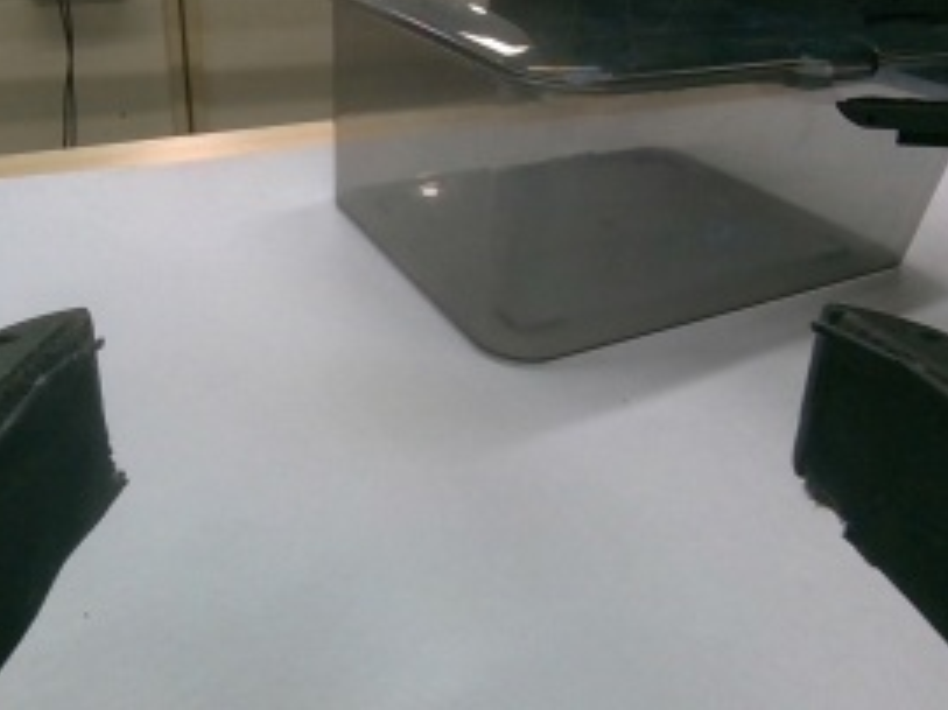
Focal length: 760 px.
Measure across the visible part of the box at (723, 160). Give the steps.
Physical size ~ 25.3 cm
Endpoints: (337, 160), (946, 160)
Apparent size = 946 - 337 = 609 px
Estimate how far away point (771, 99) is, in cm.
24.6
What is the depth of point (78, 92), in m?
1.394
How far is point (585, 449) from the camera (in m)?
0.228
